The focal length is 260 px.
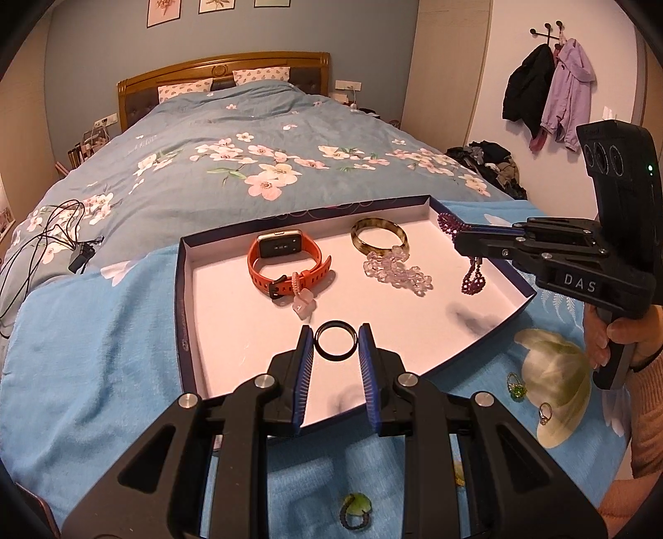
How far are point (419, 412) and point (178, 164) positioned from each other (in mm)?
628

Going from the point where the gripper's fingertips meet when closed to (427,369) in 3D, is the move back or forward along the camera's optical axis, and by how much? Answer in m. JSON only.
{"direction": "forward", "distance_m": 0.038}

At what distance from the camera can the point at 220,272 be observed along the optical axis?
0.218m

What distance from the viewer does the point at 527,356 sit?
0.175 meters

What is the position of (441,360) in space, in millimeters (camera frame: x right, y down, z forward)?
(82, 71, 174)

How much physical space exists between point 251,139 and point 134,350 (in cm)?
74.8

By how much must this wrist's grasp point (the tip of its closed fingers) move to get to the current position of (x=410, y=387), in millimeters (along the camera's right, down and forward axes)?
(25, 4, -57)

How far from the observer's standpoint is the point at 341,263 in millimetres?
241

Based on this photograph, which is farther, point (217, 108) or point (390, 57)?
point (390, 57)

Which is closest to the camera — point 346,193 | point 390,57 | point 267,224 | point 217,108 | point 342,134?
point 267,224

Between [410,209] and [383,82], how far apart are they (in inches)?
94.04

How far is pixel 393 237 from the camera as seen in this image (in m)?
0.281

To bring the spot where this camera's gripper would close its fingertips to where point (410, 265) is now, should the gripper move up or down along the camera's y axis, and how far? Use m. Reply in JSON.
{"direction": "up", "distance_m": 0.036}

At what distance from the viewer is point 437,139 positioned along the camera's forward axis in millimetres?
1928

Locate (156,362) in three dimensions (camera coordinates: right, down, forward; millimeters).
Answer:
(-131, 70, 145)

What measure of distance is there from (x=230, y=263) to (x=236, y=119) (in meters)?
1.104

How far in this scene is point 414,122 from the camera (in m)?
2.108

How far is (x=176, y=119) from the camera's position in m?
1.043

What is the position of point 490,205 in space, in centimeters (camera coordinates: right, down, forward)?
(28.0, -11.1, 38.7)

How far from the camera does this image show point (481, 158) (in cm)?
133.4

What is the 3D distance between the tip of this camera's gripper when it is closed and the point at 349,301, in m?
0.080

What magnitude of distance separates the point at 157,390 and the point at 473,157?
1.811 metres

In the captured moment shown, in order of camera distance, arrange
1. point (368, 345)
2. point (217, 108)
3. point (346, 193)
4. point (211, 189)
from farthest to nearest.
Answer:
1. point (217, 108)
2. point (346, 193)
3. point (211, 189)
4. point (368, 345)

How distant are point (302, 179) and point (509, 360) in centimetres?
46.9

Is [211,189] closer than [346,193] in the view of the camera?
Yes

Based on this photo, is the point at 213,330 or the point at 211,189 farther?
the point at 211,189

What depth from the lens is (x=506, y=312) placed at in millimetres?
212
